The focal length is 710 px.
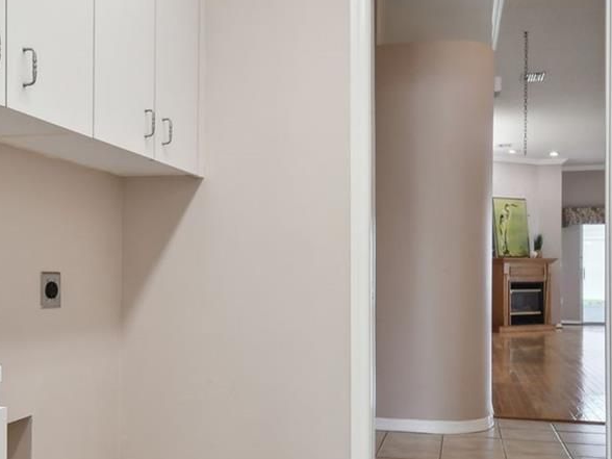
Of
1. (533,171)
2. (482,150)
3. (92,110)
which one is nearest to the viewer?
(92,110)

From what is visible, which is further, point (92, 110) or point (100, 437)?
point (100, 437)

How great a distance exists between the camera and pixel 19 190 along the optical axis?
7.03 feet

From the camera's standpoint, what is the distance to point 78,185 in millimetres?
2476

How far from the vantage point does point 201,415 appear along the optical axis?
2.68m

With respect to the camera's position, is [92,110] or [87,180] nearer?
[92,110]

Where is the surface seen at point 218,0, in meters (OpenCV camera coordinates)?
(-0.35, -0.87, 2.77)

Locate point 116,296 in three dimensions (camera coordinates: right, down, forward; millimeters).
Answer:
(-757, 268, 2739)

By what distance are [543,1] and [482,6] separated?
435 millimetres

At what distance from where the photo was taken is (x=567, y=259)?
13175 millimetres

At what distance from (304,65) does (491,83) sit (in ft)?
8.79

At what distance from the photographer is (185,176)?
8.92ft

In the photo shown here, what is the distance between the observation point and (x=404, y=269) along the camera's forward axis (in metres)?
4.76

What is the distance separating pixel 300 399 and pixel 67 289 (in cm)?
93

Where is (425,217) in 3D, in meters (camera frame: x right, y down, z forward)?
(0.76, -0.07, 4.77)

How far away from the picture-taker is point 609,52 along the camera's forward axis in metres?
2.50

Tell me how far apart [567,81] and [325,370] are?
17.4 feet

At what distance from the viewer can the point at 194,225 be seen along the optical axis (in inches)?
107

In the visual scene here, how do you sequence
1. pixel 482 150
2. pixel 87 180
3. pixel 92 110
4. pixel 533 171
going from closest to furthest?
pixel 92 110 < pixel 87 180 < pixel 482 150 < pixel 533 171

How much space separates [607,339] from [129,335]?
1731 millimetres

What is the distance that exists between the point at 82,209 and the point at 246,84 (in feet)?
2.54

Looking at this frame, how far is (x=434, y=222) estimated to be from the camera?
4763 millimetres
